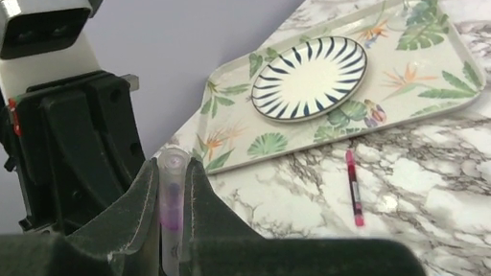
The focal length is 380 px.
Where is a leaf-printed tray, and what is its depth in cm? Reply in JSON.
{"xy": [423, 74], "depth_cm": 54.1}
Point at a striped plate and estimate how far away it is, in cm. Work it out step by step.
Position in the image: (315, 76)
Edges: (254, 107), (364, 52)
Size in pixels = √((364 − 254)² + (107 − 52)²) = 123 px
Actual size ≈ 20.1 cm
Depth = focal length × actual size / size in pixels = 380 × 20.1 / 123 = 62.1 cm
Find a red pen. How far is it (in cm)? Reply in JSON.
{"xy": [357, 206], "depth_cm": 46.0}
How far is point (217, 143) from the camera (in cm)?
69.4
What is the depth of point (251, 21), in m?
0.860
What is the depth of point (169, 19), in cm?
76.0
